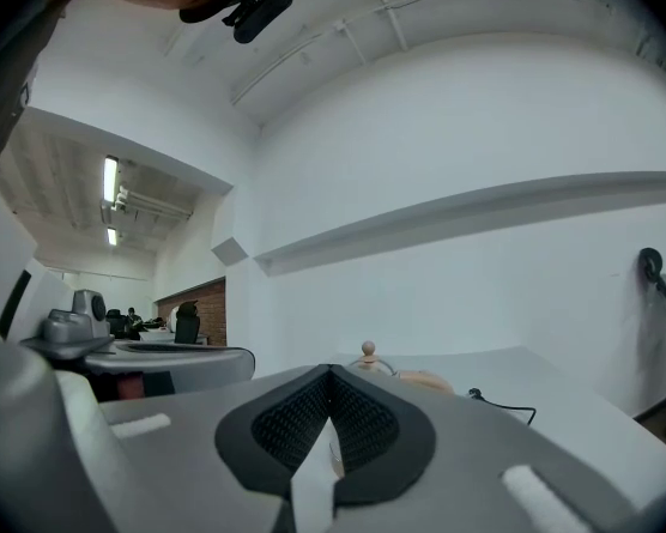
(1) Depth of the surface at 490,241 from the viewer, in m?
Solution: about 0.698 meters
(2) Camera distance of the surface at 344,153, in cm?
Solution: about 103.9 centimeters
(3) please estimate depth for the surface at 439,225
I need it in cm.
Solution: about 84.0 centimeters
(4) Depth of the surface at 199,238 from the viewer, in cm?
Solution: about 223.2 centimeters
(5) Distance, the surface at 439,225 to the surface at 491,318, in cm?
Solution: about 52.0 centimeters
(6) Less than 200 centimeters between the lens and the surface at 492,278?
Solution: yes
